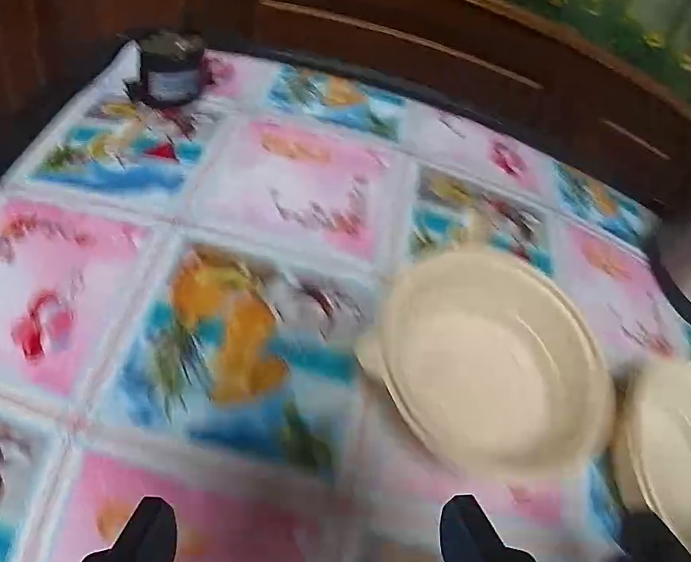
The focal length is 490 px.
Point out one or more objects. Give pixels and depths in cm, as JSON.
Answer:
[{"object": "larger", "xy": [490, 372], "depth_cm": 29.7}, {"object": "small black jar", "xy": [169, 68], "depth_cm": 36.0}, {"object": "smaller", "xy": [682, 458], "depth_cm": 29.9}]

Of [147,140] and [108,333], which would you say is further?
[147,140]

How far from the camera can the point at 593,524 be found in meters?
0.25

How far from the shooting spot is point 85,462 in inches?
8.11

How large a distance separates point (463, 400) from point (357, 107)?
29.0cm

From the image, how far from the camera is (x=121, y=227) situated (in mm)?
299

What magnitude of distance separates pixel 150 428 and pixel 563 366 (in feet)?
0.80

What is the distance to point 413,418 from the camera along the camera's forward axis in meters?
0.22

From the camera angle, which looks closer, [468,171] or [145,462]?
[145,462]

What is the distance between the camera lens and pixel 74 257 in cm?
27.7

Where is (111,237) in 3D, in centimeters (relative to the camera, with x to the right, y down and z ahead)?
(-14.9, -3.3, 29.3)

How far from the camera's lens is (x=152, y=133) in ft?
1.20

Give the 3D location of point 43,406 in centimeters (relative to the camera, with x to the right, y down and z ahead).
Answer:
(-15.9, 6.0, 21.7)

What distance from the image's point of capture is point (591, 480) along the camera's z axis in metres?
0.27

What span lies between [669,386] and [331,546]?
0.27 metres

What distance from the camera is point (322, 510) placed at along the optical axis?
222mm

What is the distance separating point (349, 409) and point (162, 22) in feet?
3.79

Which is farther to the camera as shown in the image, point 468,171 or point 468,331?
point 468,171
